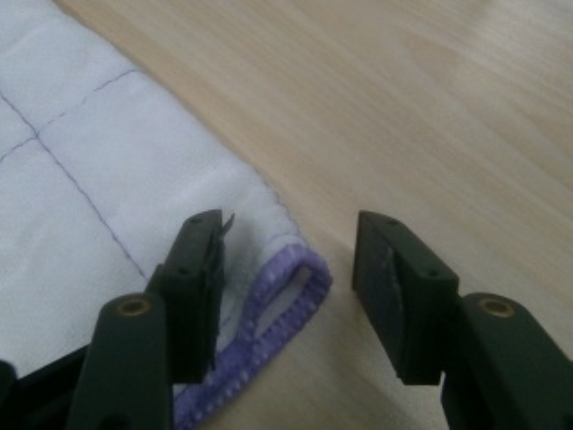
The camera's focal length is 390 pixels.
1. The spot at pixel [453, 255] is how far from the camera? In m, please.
0.118m
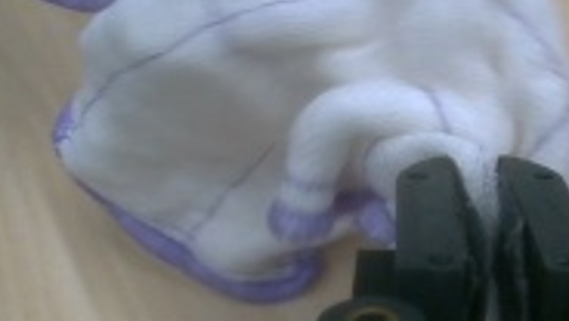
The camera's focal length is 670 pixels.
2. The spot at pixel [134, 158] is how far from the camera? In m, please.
0.164m
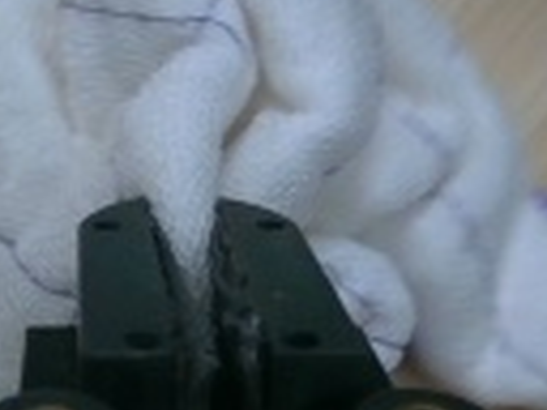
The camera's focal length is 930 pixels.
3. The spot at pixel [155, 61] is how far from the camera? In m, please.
0.115m
